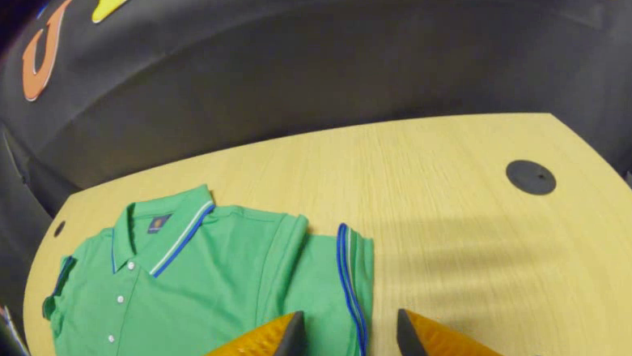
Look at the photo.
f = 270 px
**What's the depth to the pale wooden worktop at <492, 269>? [mm]**
Approximately 131 mm

**Tell me the distance between the point at <239, 240> and the pale wooden worktop at <492, 269>. [mm]**
Approximately 199 mm

**distance from the point at <526, 123> to the green short-sleeved polo shirt at <193, 285>? [mm]**
Approximately 428 mm

